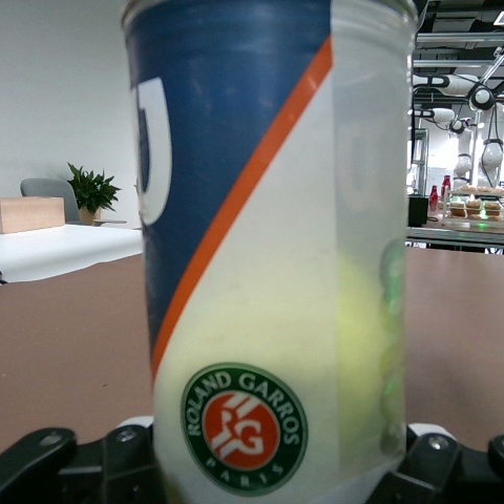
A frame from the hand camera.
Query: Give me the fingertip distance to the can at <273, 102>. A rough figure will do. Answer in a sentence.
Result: The gap between the jaw tips and the can at <273, 102> is about 5 in.
